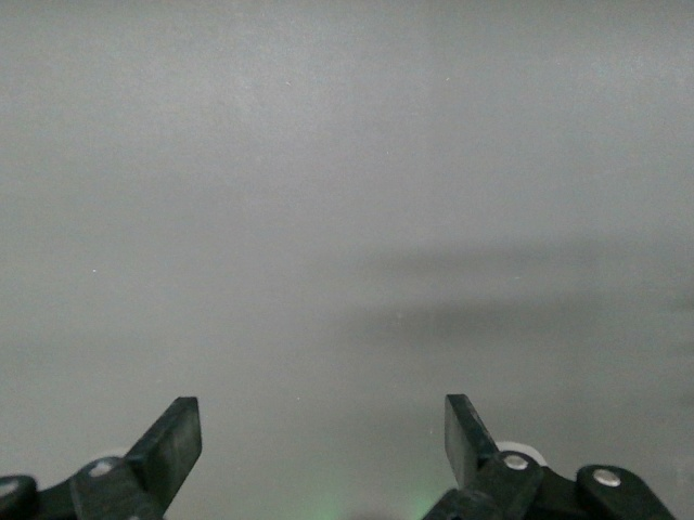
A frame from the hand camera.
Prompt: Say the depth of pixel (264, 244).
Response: ~53.0 cm

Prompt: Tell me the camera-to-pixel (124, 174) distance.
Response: ~51.0 cm

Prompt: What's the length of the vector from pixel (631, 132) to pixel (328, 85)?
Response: ~35.9 cm

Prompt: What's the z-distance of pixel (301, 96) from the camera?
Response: ~48.4 cm

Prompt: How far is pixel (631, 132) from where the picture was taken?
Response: ~48.9 cm

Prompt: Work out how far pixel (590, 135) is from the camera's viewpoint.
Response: ~49.0 cm

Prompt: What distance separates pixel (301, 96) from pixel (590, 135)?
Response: ~34.1 cm

